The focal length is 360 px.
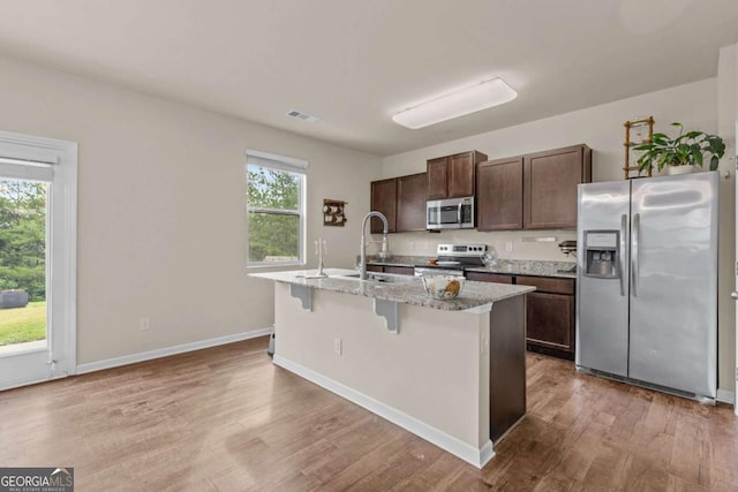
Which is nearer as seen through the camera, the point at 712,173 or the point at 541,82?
the point at 712,173

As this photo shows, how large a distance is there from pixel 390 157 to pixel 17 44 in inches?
174

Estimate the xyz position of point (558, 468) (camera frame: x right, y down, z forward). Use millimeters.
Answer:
(979, 1148, 1839)

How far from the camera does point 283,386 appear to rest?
2.85 m

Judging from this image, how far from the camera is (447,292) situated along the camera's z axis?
186cm

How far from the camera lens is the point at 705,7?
2162mm

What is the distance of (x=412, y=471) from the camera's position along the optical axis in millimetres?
1808

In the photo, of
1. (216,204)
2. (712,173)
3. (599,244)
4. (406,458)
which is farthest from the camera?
(216,204)

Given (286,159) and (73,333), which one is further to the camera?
(286,159)

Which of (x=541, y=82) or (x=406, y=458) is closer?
(x=406, y=458)

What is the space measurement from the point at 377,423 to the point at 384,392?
192 millimetres

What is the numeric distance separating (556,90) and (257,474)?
12.5 ft

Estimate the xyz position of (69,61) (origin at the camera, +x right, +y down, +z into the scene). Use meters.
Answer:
(-2.38, -1.47, 2.83)

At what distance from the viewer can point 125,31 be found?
2.43 m

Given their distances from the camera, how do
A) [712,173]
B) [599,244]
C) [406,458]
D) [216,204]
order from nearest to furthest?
[406,458] < [712,173] < [599,244] < [216,204]

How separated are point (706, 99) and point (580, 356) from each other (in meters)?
2.52

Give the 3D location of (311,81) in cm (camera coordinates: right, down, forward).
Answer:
(-50, -146, 315)

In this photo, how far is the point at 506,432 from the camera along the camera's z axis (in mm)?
2164

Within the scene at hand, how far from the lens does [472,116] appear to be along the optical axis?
4.05 meters

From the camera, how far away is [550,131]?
4086 mm

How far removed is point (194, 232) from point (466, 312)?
3117 millimetres

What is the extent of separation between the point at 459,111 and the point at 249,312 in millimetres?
3255

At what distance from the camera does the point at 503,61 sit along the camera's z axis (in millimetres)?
2783
